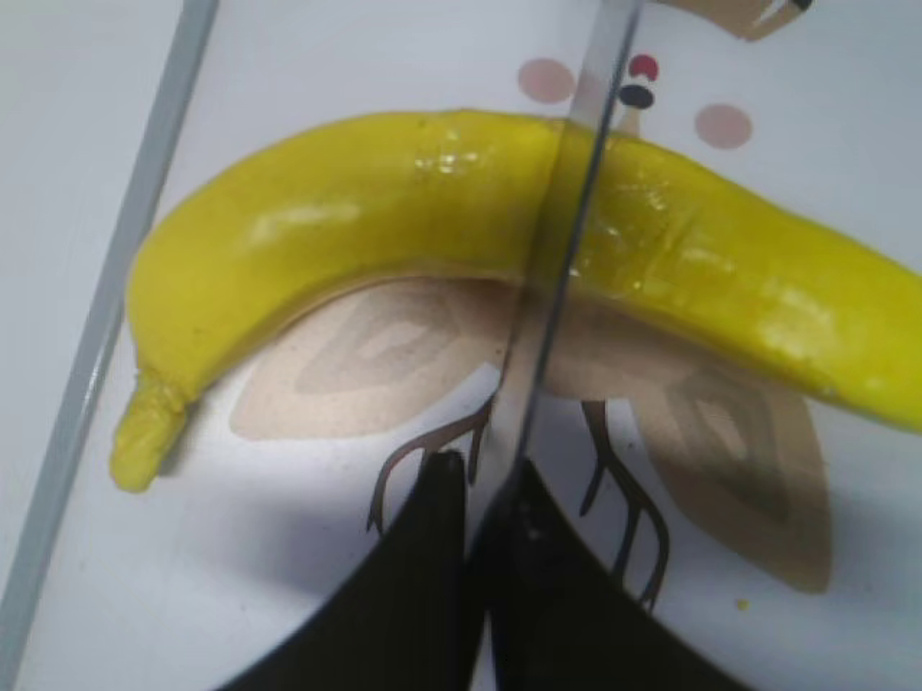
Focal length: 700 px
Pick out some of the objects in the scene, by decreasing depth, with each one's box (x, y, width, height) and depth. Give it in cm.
white cutting board: [22, 0, 900, 691]; 15.7 cm
yellow banana: [111, 111, 811, 380]; 13.1 cm

